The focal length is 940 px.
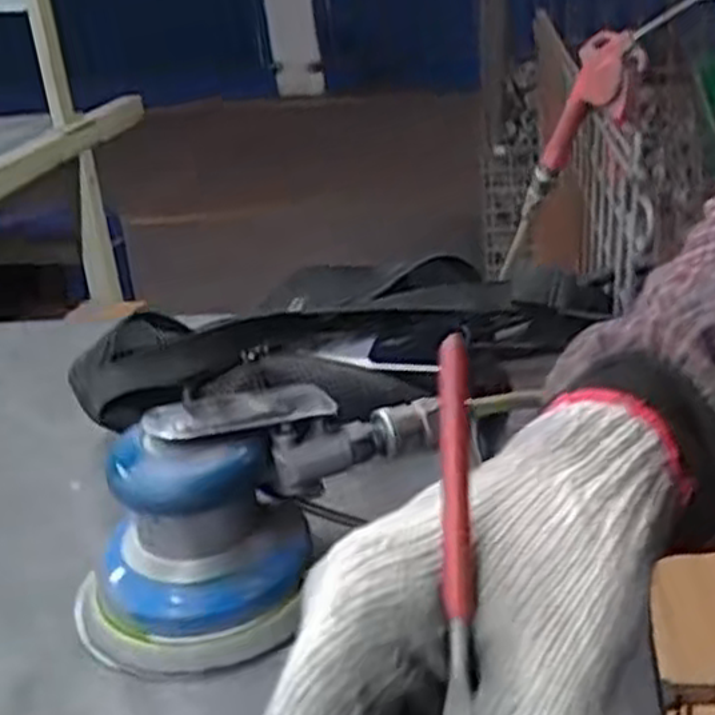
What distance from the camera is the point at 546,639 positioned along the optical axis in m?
0.224

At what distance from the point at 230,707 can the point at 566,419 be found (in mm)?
200

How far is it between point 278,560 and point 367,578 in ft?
0.647

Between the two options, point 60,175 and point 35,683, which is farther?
point 60,175

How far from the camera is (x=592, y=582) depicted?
0.237m

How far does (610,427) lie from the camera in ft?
0.927

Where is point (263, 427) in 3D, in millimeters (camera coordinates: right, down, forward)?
(-42, 31, 426)

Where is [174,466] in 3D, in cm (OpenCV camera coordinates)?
(-7.8, 4.6, 40.7)

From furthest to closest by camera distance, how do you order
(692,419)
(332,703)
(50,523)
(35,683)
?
(50,523) > (35,683) > (692,419) > (332,703)

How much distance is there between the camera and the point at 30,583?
485mm

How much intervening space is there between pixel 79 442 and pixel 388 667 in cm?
44.4

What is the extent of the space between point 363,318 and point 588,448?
0.330 metres

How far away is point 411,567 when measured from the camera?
0.234m

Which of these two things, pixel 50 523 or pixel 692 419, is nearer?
pixel 692 419

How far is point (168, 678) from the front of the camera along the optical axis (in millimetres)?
407

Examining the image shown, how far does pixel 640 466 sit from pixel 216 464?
0.653ft

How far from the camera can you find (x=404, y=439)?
45.3 cm

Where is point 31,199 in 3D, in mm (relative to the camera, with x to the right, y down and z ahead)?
(-556, -270, 1614)

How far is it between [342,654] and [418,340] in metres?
0.366

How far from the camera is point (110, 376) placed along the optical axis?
53.3cm

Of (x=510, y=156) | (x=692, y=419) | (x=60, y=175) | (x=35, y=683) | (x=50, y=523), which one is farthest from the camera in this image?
(x=510, y=156)

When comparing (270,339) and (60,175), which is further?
(60,175)

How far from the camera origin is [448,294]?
61.0 cm
